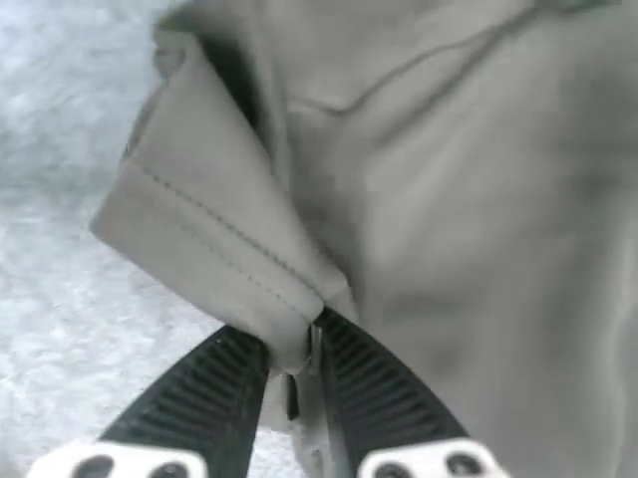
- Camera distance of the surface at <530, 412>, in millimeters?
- Approximately 182 mm.
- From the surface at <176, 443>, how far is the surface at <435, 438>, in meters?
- They're about 0.046 m apart.
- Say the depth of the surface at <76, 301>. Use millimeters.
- Its depth is about 161 mm.
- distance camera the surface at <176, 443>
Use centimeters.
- I'd say 7.9 cm.
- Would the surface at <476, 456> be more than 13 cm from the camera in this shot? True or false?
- false
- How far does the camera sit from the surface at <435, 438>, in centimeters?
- The depth is 8.1 cm.
